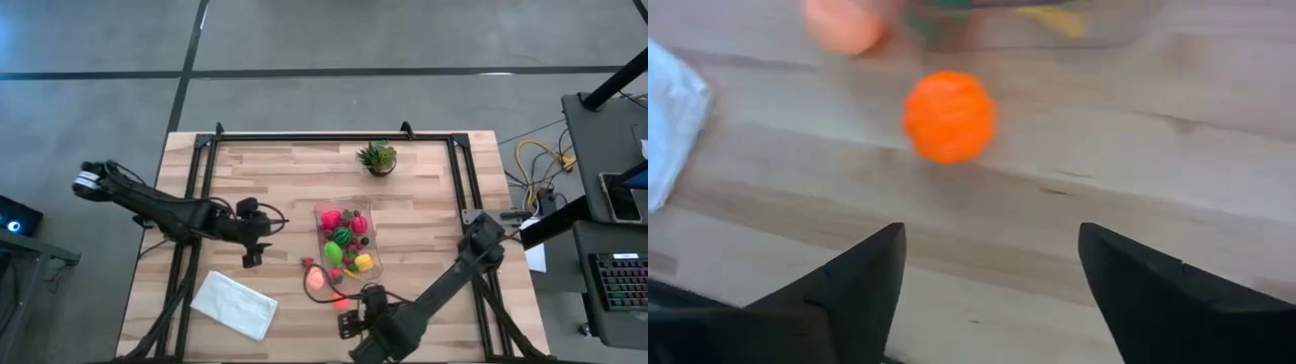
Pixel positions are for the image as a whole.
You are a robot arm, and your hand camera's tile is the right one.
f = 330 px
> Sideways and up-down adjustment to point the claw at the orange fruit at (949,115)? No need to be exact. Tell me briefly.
Roughly 2 centimetres to the left and 3 centimetres up.
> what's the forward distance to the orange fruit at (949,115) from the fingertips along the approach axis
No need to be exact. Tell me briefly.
Still 8 centimetres.
